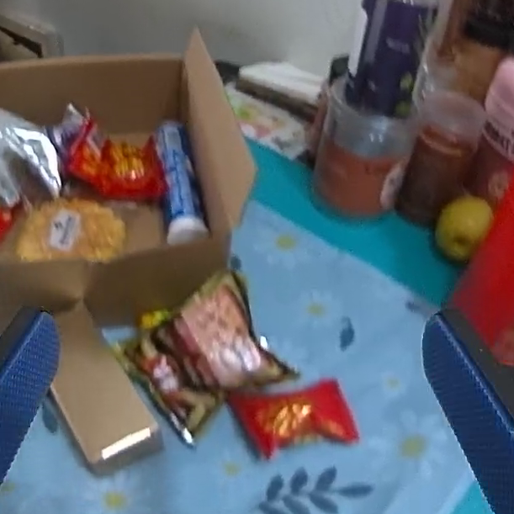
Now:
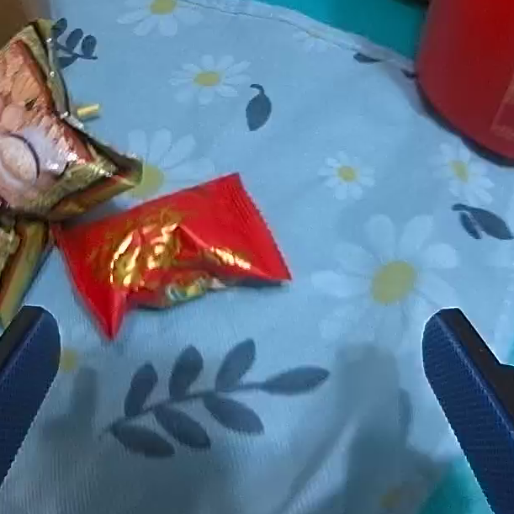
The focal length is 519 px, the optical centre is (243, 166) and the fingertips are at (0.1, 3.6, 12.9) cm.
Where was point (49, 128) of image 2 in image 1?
[250, 346]
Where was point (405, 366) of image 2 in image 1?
[414, 488]
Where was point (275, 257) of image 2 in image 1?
[352, 427]
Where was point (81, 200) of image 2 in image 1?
[258, 385]
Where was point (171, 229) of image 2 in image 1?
[307, 408]
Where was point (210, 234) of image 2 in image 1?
[323, 411]
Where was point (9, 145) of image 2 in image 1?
[226, 351]
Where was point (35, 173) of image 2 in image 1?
[240, 369]
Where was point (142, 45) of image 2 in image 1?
[273, 274]
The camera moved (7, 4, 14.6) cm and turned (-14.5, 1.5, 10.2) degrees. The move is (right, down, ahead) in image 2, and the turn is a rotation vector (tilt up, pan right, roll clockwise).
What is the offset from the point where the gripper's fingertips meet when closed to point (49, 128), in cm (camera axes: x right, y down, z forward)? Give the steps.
Match in image 1: (250, 346)
Lens distortion: too large to triangulate
Estimated depth ≈ 15.5 cm
Right of the camera ≈ -6.1 cm
Down from the camera ≈ -1.2 cm
From the fingertips = (right, down, depth) - fingertips = (-6.1, -1.2, 15.5) - (0.1, 3.6, 12.9) = (-6.2, -4.8, 2.6) cm
Would the fingertips close on that exact spot? no
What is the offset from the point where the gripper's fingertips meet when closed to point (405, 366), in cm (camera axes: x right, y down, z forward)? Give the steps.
Match in image 1: (414, 488)
Lens distortion: too large to triangulate
Estimated depth ≈ 13.9 cm
Right of the camera ≈ 4.8 cm
Down from the camera ≈ 5.9 cm
From the fingertips = (right, down, depth) - fingertips = (4.8, 5.9, 13.9) - (0.1, 3.6, 12.9) = (4.7, 2.3, 1.0) cm
Would the fingertips close on that exact spot? no
